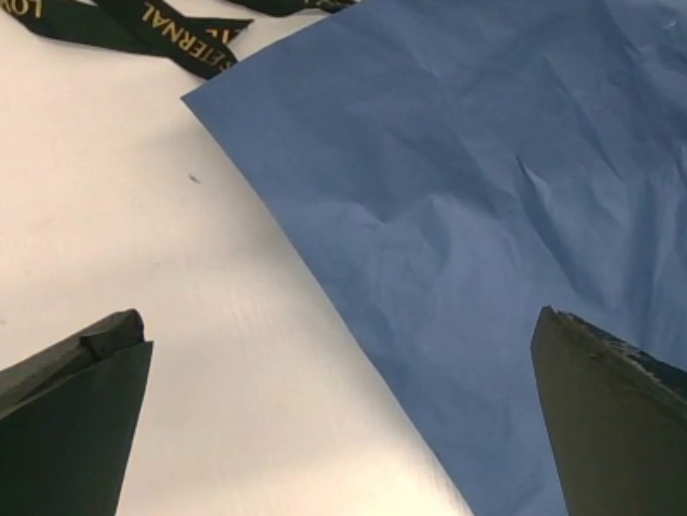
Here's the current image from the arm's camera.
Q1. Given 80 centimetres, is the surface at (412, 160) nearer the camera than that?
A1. Yes.

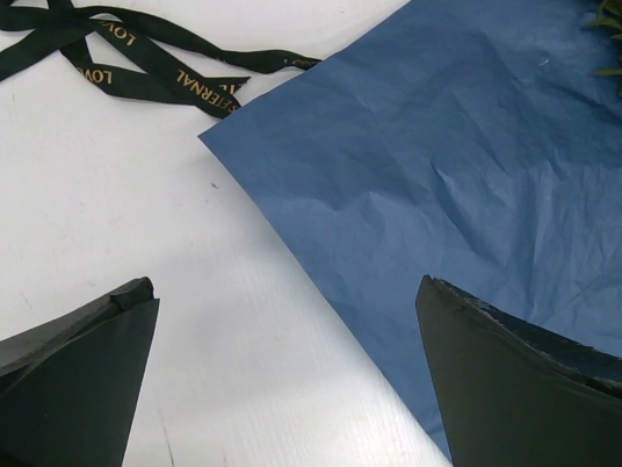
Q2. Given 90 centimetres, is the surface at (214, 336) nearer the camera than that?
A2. Yes.

